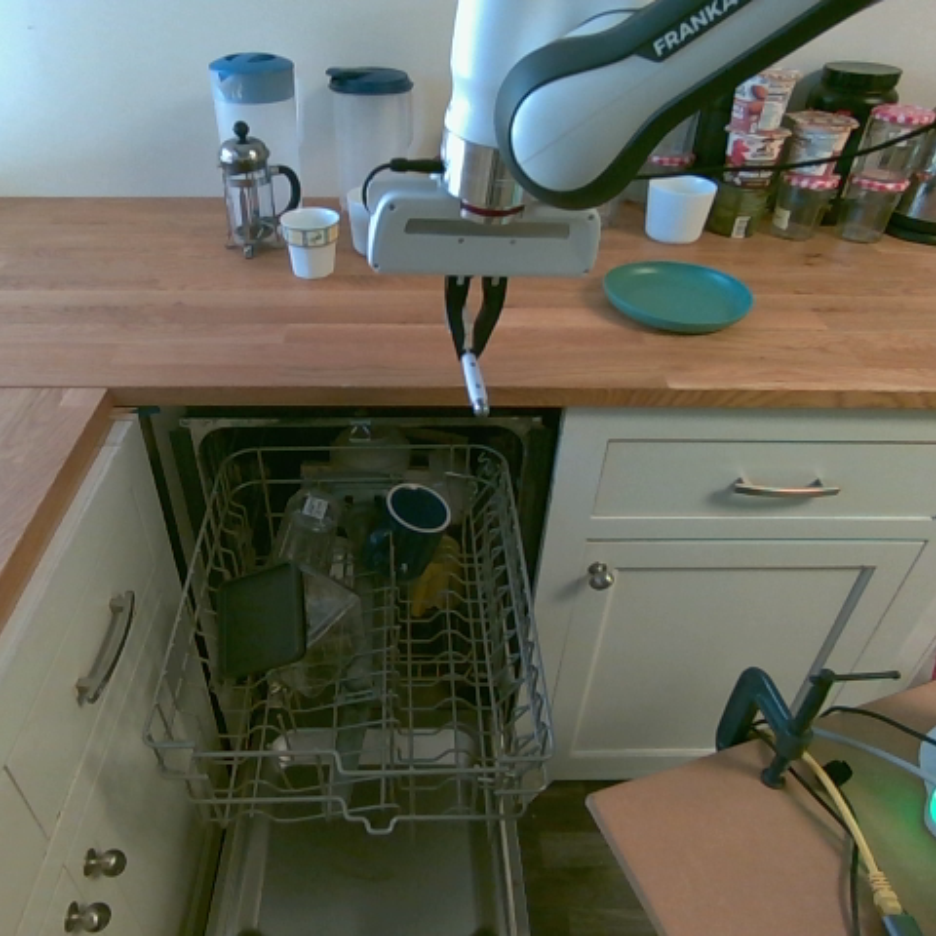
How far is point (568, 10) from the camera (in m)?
0.513
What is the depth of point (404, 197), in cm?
62.7
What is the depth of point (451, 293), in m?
0.701
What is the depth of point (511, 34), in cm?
52.0
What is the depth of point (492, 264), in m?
0.673
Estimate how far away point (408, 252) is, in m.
0.662
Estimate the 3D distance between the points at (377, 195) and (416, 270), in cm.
7.2
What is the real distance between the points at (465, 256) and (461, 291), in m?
0.040
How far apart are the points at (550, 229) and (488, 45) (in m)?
0.167
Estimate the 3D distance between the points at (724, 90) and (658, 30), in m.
0.048
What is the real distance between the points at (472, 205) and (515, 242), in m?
0.065
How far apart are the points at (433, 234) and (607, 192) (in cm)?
20.4
